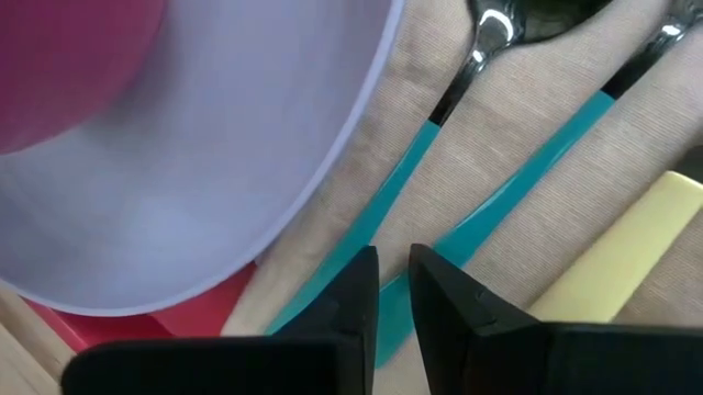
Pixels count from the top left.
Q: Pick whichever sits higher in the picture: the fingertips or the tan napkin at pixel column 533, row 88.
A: the tan napkin at pixel column 533, row 88
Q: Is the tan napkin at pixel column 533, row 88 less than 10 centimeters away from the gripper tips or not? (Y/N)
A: Y
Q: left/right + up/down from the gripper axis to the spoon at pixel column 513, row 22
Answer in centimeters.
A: 3.1 to the right; 6.7 up
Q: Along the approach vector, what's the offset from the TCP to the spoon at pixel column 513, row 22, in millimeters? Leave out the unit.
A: 10
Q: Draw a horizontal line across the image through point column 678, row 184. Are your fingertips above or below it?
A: below
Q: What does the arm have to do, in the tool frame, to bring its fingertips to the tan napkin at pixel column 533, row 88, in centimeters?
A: 3.7 to the right; 5.0 up; 0.6 forward
